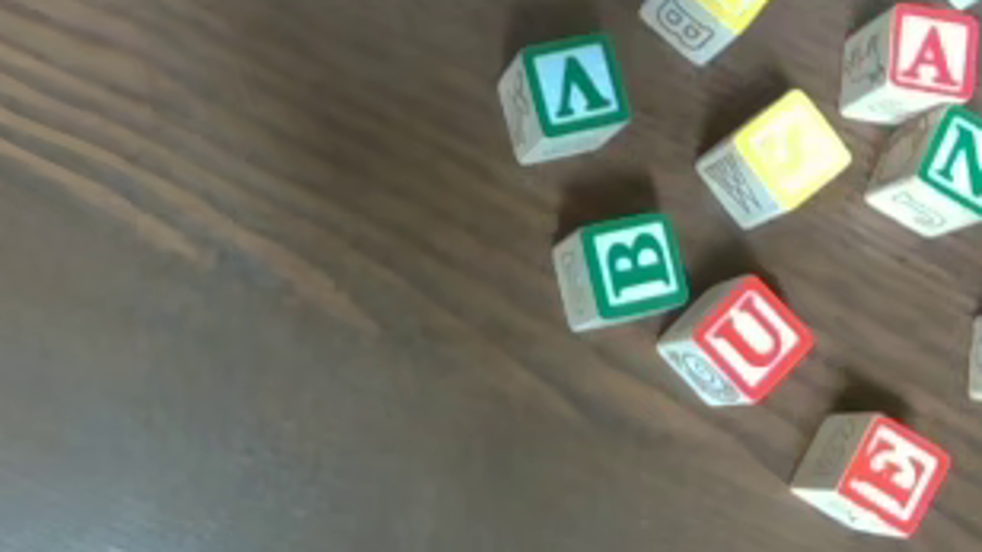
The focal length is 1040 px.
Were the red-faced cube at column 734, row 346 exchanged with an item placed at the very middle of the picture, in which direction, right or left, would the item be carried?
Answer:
right
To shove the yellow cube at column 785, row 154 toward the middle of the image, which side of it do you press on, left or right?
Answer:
right
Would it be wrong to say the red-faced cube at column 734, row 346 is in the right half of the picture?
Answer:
no
